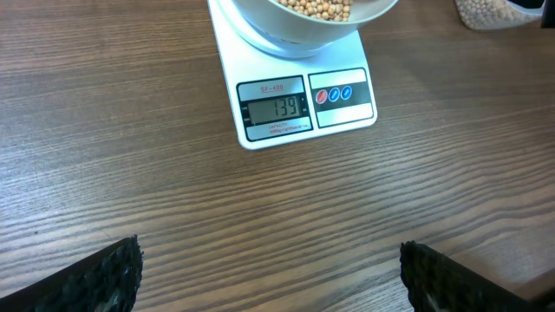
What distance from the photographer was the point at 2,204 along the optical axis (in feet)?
0.70

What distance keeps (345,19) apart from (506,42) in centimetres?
29.2

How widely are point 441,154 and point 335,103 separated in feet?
0.50

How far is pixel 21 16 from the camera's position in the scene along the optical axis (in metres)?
0.24

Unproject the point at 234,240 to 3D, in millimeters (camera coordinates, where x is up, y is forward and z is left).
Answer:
(-76, 255, 40)

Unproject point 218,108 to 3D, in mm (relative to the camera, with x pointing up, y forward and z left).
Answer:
(46, 270, 57)

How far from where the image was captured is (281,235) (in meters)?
0.27

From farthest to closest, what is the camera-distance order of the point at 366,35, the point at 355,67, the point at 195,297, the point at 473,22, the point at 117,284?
the point at 473,22 > the point at 366,35 > the point at 355,67 > the point at 195,297 > the point at 117,284

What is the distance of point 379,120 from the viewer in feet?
1.04

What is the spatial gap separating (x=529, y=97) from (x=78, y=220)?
55.5 centimetres

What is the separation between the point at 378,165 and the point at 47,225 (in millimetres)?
307

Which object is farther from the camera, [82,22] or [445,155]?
[445,155]

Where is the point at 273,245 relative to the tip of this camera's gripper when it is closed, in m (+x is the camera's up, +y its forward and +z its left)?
(-0.050, 0.168, 0.004)

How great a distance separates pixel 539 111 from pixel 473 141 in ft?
0.45

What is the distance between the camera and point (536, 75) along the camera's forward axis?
401 mm

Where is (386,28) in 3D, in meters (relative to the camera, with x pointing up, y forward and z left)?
(0.157, 0.342, -0.131)

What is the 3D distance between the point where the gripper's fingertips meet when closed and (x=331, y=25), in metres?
0.17

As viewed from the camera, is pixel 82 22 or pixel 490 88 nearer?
pixel 82 22

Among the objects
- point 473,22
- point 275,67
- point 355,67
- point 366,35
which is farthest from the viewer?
point 473,22

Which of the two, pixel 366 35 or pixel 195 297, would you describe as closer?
pixel 195 297

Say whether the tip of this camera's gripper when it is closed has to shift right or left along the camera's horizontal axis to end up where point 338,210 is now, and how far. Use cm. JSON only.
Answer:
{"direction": "right", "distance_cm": 6.2}

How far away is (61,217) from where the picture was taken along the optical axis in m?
0.22

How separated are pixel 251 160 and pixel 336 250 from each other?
0.405 ft

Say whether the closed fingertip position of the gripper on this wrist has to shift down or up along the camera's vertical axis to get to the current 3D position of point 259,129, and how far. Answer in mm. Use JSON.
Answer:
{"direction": "up", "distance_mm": 59}

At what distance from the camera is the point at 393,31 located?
13.52 inches

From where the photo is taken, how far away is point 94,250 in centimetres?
22.5

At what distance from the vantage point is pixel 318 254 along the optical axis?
0.898 ft
